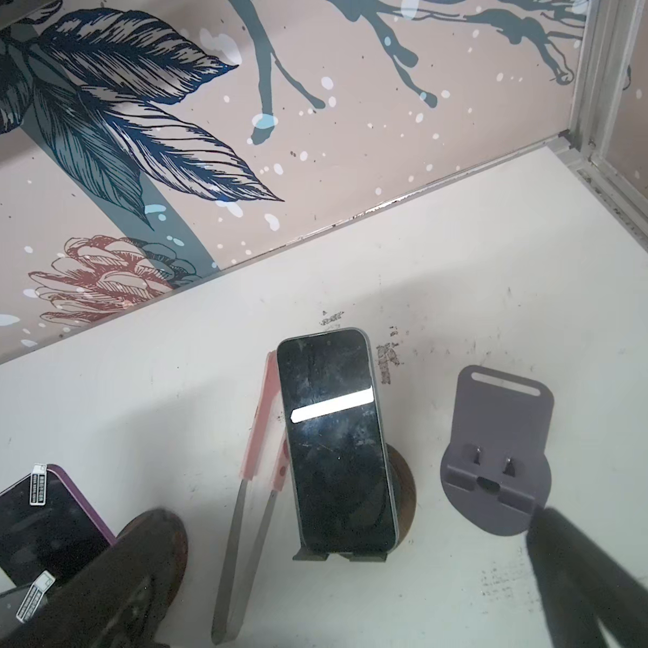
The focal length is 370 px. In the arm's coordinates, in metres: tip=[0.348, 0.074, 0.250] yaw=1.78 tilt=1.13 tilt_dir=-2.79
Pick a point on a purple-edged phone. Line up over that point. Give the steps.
Purple-edged phone: at (55, 536)
Spot straight below the gripper: (439, 580)
Gap right in the picture ≈ -0.277 m
Gap up in the picture ≈ 0.026 m
Picture right, in the arm's axes = (cos(yaw), sin(yaw)) = (cos(1.78), sin(1.78)) = (-0.208, 0.978)
Picture up, in the arm's axes = (-sin(yaw), cos(yaw)) = (-0.978, -0.208)
Move = gap right × picture right + gap up × picture up = -0.277 × (-0.208, 0.978) + 0.026 × (-0.978, -0.208) = (0.032, -0.276) m
Goal = tip + move = (0.348, 0.074) + (0.032, -0.276) = (0.380, -0.202) m
Length of the move = √(0.032² + (-0.276)²) = 0.278 m
Lined up before the move (within 0.02 m)? 0.278 ≥ 0.02, so no
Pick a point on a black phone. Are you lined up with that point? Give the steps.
Black phone: at (329, 395)
Spot straight below the gripper: (439, 580)
Gap right in the picture ≈ -0.052 m
Gap up in the picture ≈ 0.097 m
Picture right, in the arm's axes = (cos(yaw), sin(yaw)) = (cos(1.78), sin(1.78)) = (-0.208, 0.978)
Picture up, in the arm's axes = (-sin(yaw), cos(yaw)) = (-0.978, -0.208)
Move = gap right × picture right + gap up × picture up = -0.052 × (-0.208, 0.978) + 0.097 × (-0.978, -0.208) = (-0.084, -0.071) m
Goal = tip + move = (0.348, 0.074) + (-0.084, -0.071) = (0.264, 0.003) m
Length of the move = √((-0.084)² + (-0.071)²) = 0.110 m
Lined up (within 0.02 m)? 0.110 ≥ 0.02, so no
